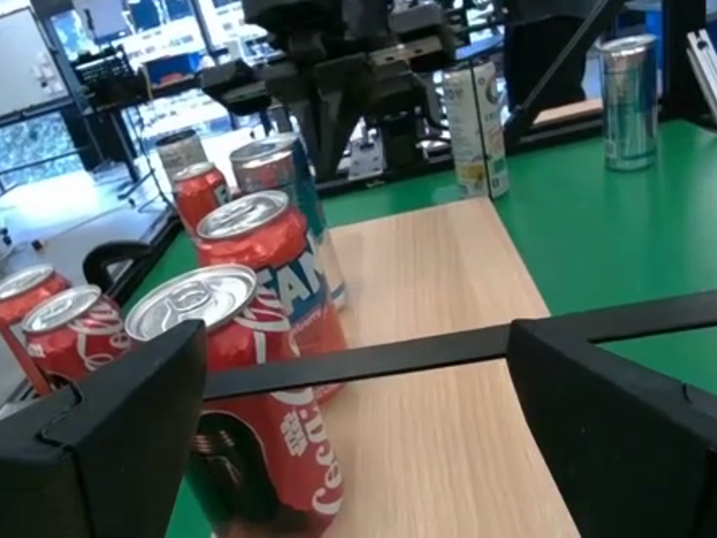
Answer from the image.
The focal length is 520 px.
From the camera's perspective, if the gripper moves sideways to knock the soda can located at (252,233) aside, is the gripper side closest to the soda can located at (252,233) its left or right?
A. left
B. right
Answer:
A
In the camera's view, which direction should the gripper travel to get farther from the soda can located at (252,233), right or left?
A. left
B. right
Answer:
B
